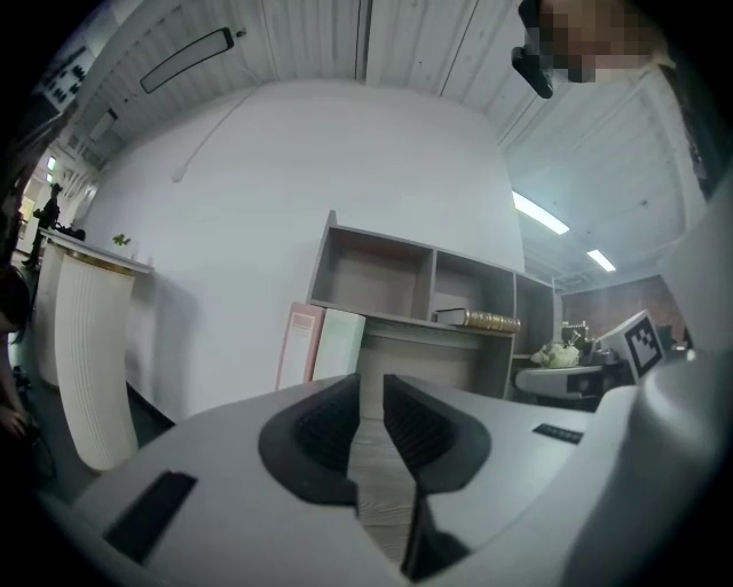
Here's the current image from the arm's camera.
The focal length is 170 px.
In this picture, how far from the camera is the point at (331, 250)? The camera is 21.0 in from the point at (331, 250).
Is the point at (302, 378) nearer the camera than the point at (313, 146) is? yes
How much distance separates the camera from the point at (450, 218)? The depth is 25.5 in.
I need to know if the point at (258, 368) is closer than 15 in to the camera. no
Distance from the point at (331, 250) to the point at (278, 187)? Somewhere around 15.6 in.
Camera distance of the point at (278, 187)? Roughly 23.7 in from the viewpoint.
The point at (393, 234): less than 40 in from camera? yes
